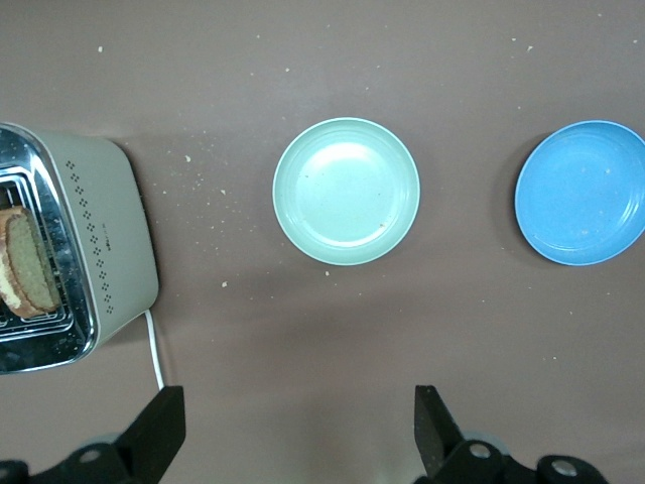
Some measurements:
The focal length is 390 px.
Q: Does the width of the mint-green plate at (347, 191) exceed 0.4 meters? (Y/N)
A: N.
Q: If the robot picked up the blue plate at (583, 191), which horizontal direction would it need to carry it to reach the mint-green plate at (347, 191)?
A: Left.
